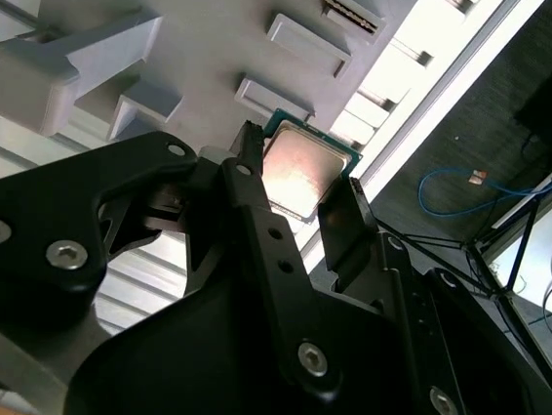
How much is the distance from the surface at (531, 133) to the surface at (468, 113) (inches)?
~8 inches
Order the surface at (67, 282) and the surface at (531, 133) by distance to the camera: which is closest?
The surface at (67, 282)
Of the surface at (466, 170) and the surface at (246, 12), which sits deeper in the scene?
The surface at (466, 170)
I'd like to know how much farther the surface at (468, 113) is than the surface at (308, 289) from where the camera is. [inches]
~42 inches
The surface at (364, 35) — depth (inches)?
~9 inches
